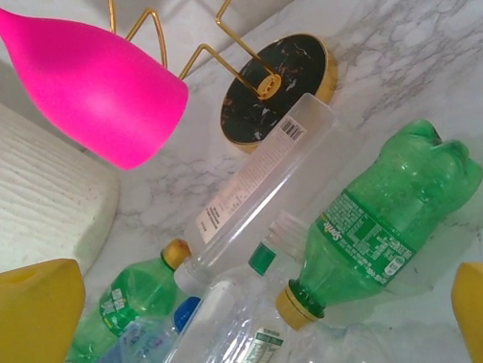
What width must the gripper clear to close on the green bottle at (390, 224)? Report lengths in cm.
around 5.9 cm
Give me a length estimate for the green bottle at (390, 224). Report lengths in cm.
around 14.2 cm
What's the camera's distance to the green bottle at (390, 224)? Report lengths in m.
around 0.224 m
